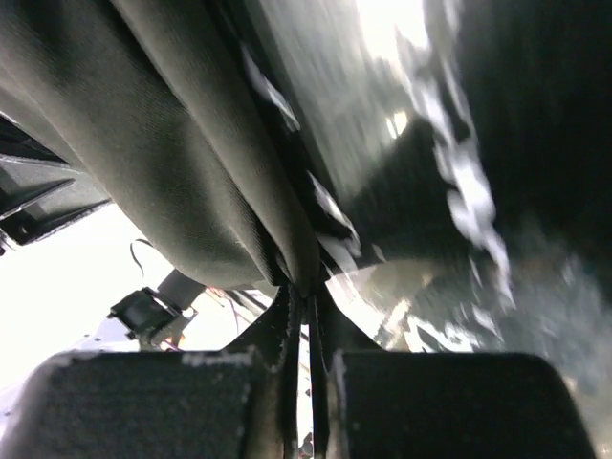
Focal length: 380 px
**Question:** How far is the surface at column 24, row 173 from where the picture was taken?
A. 0.076 m
B. 0.210 m
C. 0.107 m
D. 0.150 m
**Answer:** B

**Question:** whats closer to the camera the surface at column 309, row 277 or the surface at column 206, row 51
A. the surface at column 309, row 277
B. the surface at column 206, row 51
**Answer:** B

**Question:** In the actual world, the surface at column 227, row 248 is how far from the surface at column 74, row 116?
A. 0.099 m
B. 0.062 m
C. 0.039 m
**Answer:** B

**Question:** How far into the scene is the surface at column 74, row 116, counting from the camera?
A. 0.098 m
B. 0.157 m
C. 0.061 m
**Answer:** A

**Question:** What's the depth of the surface at column 227, row 248 in this frame?
A. 0.063 m
B. 0.296 m
C. 0.137 m
D. 0.029 m
**Answer:** C

**Question:** Identify the one closer to the camera: the surface at column 332, row 294 or the surface at column 222, row 198.
A. the surface at column 222, row 198
B. the surface at column 332, row 294
**Answer:** A

